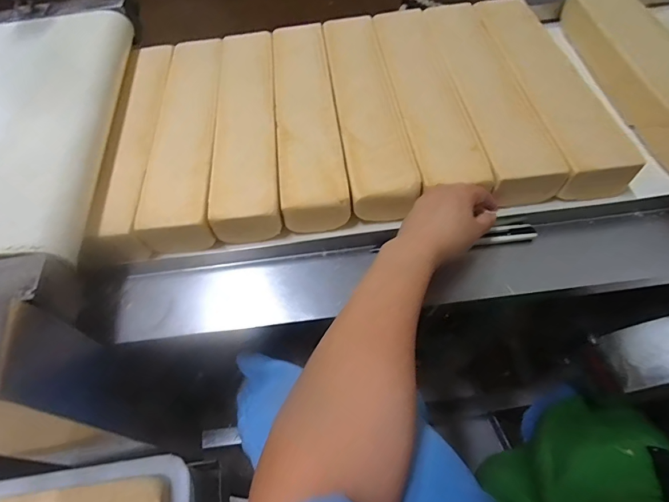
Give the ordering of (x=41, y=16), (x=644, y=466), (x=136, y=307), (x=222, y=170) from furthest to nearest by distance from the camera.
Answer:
(x=41, y=16) → (x=644, y=466) → (x=222, y=170) → (x=136, y=307)

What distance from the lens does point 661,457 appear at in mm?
540

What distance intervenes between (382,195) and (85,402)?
34.0 cm

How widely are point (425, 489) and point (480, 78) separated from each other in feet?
1.545

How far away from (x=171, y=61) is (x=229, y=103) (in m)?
0.153

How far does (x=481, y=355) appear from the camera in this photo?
1172 mm

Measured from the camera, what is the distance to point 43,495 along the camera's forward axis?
0.416 metres

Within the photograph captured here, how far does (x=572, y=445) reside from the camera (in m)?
0.581

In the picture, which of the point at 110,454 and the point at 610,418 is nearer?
the point at 110,454

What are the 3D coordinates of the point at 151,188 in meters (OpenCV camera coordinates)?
(-0.210, -0.072, 0.456)

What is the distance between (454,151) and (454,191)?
0.094 metres

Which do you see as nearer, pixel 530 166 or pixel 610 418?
pixel 530 166

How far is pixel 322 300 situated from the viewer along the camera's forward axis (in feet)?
1.508

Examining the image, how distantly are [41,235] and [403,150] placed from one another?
381mm

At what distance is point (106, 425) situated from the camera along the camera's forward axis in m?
0.366

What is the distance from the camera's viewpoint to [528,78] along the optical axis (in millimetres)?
511

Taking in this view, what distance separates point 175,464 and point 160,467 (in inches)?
0.59

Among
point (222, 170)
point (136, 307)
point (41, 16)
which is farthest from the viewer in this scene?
point (41, 16)

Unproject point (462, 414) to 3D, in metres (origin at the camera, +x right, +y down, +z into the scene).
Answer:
(0.339, 0.434, 1.106)

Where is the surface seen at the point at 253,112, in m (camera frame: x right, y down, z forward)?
(-0.104, -0.176, 0.512)

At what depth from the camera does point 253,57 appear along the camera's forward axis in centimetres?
58.1

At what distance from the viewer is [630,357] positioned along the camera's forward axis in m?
0.543

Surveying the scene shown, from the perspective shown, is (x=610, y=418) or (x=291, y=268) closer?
(x=291, y=268)
